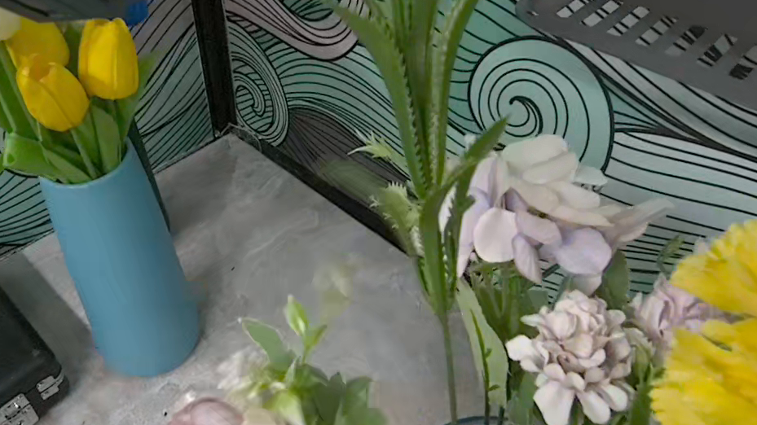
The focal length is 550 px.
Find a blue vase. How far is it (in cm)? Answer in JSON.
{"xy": [105, 215], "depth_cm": 40.8}
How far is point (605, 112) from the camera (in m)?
0.45
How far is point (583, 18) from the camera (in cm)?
27.3
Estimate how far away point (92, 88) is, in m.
0.33
